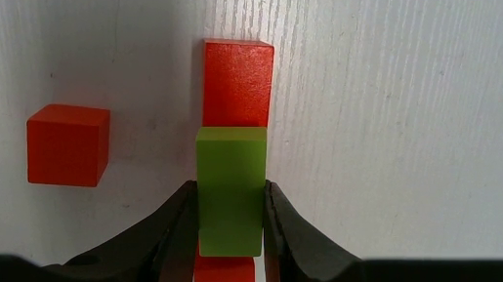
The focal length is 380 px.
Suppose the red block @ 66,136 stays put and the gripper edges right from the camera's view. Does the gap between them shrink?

no

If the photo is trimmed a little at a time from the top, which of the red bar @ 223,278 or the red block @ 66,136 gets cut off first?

the red block

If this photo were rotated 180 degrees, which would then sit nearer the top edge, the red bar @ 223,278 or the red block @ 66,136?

the red bar

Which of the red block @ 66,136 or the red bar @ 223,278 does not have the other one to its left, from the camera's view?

the red block

